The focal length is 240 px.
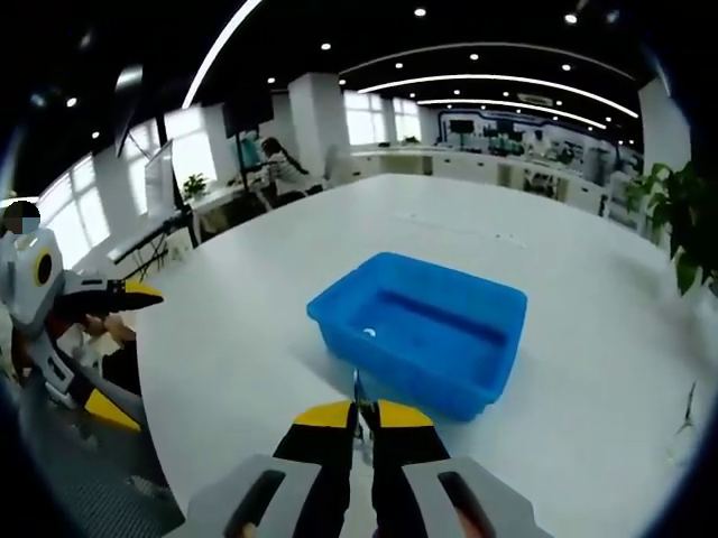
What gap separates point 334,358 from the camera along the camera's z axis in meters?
0.219

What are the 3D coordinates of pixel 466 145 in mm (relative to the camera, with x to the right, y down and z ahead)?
(2391, -3269, 4342)

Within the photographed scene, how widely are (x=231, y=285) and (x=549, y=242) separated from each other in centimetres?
60.3

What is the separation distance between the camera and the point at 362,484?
12.0cm

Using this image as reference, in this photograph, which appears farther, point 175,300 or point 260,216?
point 260,216

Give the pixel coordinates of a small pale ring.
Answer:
(369, 332)

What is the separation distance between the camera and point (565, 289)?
248 millimetres

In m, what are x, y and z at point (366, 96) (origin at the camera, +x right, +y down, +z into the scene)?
(0.117, -4.690, 4.446)

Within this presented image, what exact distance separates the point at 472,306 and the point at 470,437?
0.417 ft

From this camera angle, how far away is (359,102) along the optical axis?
441.2 centimetres

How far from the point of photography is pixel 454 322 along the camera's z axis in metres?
0.230

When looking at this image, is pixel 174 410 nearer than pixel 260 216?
Yes

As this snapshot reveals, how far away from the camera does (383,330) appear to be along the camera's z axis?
0.782 ft

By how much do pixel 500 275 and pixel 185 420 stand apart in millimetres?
422

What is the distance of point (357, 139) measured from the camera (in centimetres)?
479.1

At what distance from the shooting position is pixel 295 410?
0.174 m

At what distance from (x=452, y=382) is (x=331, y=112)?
4539 mm

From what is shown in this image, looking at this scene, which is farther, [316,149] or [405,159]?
[316,149]
